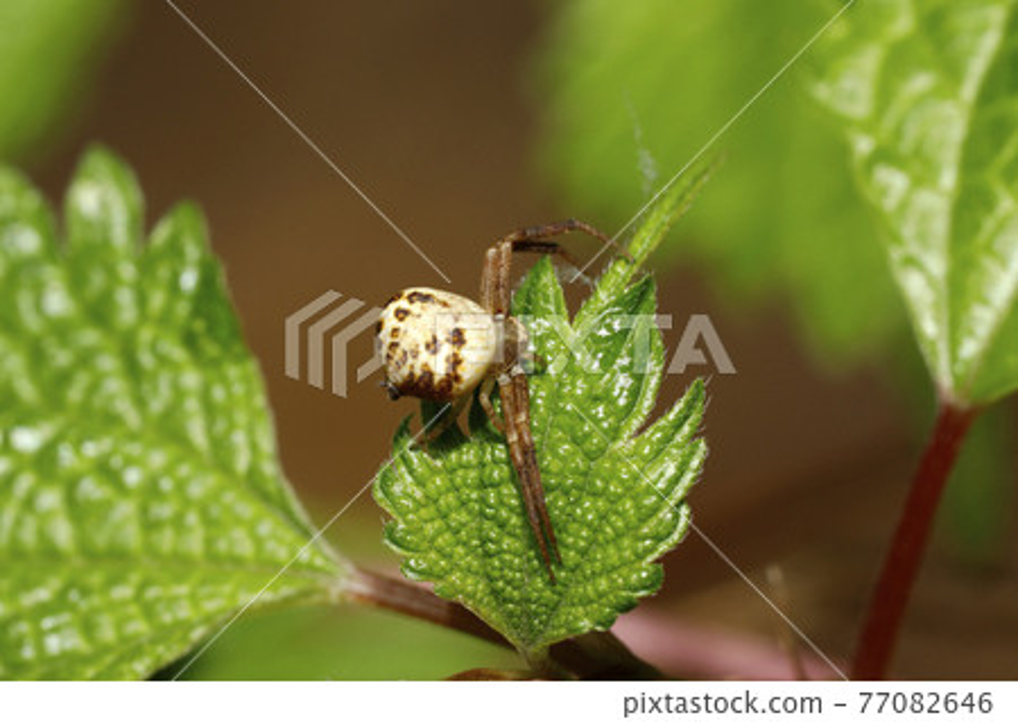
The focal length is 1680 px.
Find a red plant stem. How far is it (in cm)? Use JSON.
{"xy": [910, 542], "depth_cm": 6.4}
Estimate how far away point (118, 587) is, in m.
0.06
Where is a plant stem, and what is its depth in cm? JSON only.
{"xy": [460, 619], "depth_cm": 6.2}
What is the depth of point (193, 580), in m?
0.06
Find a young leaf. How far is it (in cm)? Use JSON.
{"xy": [575, 469], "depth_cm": 6.1}
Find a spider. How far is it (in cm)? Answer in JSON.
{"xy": [478, 356], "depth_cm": 6.8}
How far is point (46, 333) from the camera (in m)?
0.06
